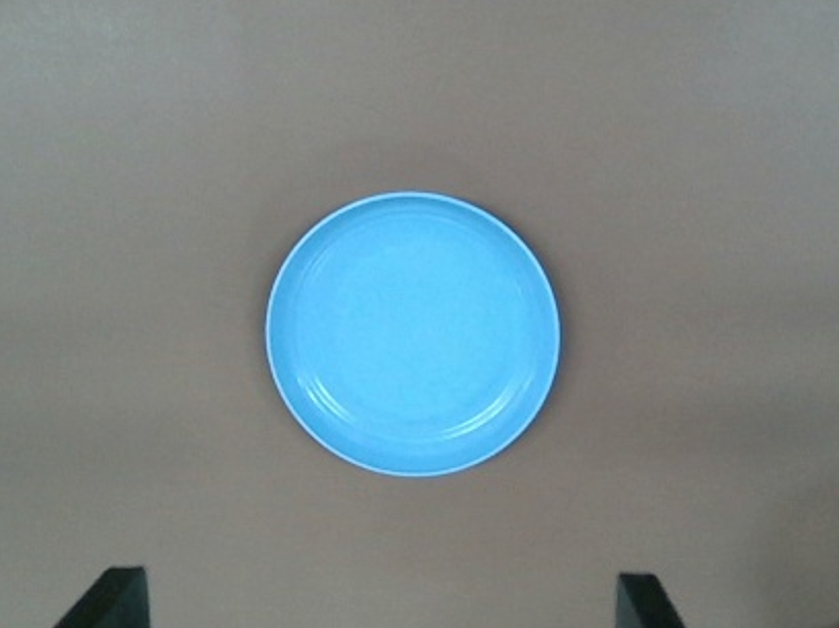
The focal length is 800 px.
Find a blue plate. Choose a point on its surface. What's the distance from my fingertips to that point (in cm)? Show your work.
Where the fingertips would meet: pixel (389, 592), depth ≈ 16.4 cm
Blue plate: pixel (415, 333), depth ≈ 55.6 cm
Ahead = object depth − fingertip depth = 55.6 − 16.4 = 39.2 cm
Right of the fingertips ≈ -0.8 cm
Down from the fingertips ≈ -3.8 cm
Total distance = √(ahead² + right² + down²) = √(39.2² + (-0.8)² + (-3.8)²) = 39.4 cm
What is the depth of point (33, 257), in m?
0.56
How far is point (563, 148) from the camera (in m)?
0.53
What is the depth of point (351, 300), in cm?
55.2
